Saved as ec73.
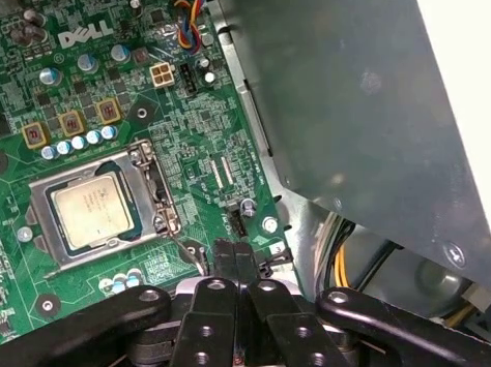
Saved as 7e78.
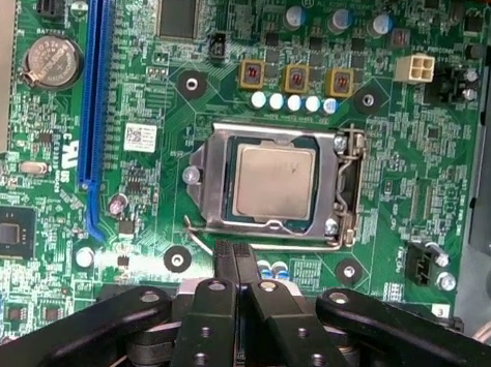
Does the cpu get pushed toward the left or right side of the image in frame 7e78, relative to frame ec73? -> Right
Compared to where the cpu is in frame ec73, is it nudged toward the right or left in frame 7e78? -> Right
